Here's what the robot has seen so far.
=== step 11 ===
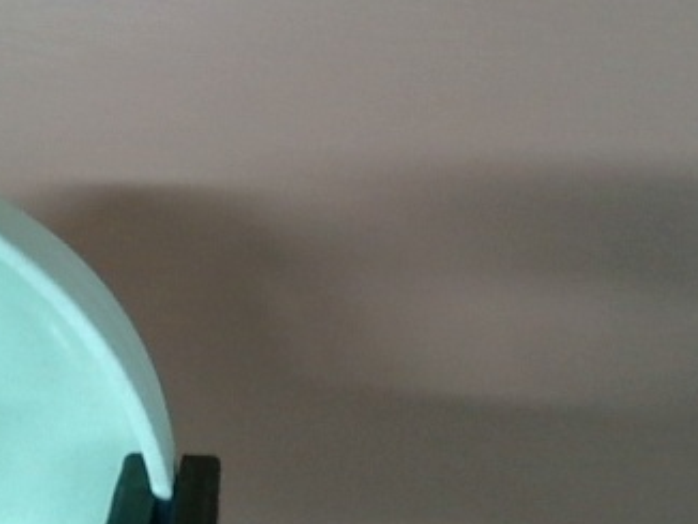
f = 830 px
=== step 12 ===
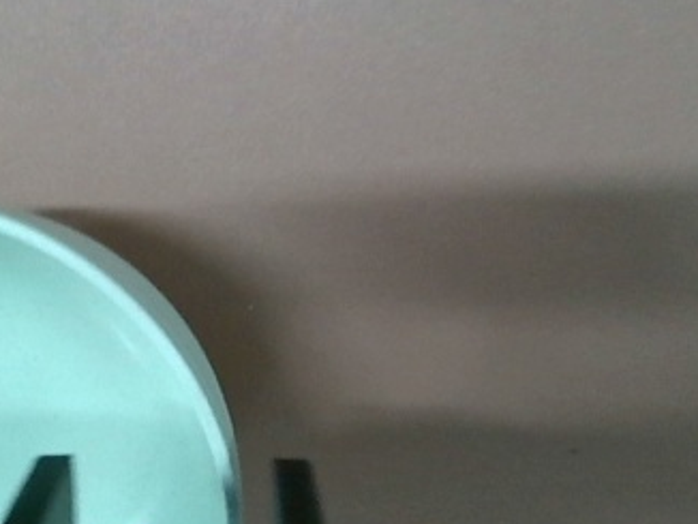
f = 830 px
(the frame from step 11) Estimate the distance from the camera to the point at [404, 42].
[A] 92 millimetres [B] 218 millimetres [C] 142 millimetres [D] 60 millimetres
B
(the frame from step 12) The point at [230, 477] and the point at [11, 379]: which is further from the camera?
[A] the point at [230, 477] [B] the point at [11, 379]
B
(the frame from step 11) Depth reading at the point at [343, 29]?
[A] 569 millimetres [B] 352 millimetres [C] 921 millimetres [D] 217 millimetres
D
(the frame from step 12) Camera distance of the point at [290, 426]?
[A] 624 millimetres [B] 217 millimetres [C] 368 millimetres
B
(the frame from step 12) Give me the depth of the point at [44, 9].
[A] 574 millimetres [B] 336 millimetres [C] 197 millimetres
C
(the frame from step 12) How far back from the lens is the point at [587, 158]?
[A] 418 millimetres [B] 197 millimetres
B
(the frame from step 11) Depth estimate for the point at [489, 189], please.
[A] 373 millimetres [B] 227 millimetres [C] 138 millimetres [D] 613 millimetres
B
